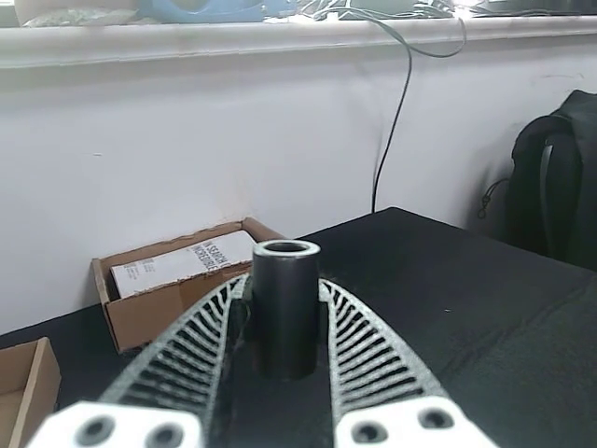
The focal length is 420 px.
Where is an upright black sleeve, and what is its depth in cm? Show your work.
Location: (286, 309)
Edges: (282, 378), (286, 240)
Size in pixels = sqrt((286 - 282)^2 + (378 - 240)^2) = 138 px
Real size ≈ 4.0 cm
Depth = focal length * real size / size in pixels = 420 * 4.0 / 138 = 12.2 cm
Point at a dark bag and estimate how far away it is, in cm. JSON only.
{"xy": [555, 178], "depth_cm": 65.6}
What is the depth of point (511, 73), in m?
0.759
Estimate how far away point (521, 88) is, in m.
0.786
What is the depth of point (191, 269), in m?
0.455
